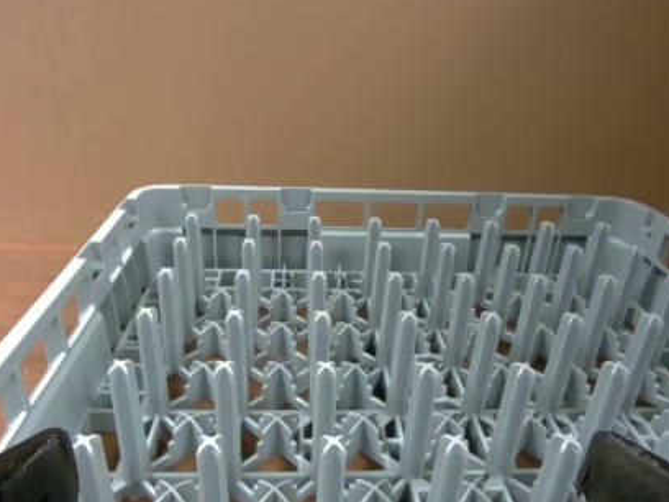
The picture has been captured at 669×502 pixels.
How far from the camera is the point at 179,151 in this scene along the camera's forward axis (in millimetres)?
574

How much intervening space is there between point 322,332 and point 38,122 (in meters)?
0.397

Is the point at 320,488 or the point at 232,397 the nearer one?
the point at 320,488

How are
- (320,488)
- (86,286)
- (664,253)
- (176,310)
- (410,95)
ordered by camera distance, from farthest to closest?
(410,95) > (664,253) > (176,310) > (86,286) > (320,488)

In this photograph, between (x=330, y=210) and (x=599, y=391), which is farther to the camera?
(x=330, y=210)

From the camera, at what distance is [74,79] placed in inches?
21.15

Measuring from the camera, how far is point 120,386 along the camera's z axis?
26.5cm

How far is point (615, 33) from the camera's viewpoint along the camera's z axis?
1.802ft

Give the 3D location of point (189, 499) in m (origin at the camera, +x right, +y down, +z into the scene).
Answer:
(-0.079, 0.134, 0.284)

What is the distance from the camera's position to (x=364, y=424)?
0.340 meters

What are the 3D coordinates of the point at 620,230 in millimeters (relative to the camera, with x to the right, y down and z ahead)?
(287, -21, 534)

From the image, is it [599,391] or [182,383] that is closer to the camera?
[599,391]

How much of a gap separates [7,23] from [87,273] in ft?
1.051

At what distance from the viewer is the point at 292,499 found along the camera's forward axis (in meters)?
0.283

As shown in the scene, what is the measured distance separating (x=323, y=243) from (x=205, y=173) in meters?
0.167

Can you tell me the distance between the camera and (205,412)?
330 mm

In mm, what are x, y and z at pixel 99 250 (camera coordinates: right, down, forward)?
(-166, -1, 373)

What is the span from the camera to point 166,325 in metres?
0.386

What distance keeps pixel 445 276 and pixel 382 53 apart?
24.0 centimetres

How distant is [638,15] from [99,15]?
21.23 inches

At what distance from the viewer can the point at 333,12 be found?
52.6 cm

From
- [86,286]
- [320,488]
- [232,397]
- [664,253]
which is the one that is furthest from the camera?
[664,253]

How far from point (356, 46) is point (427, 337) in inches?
11.82
